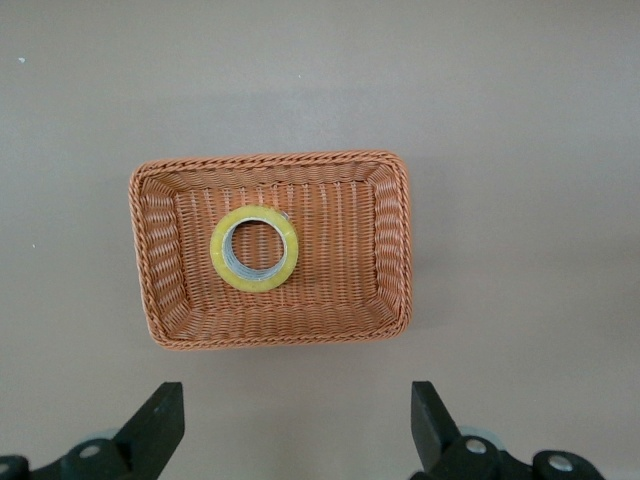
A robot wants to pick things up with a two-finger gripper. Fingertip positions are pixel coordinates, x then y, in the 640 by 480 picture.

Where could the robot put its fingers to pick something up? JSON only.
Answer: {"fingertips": [[224, 209], [245, 233]]}

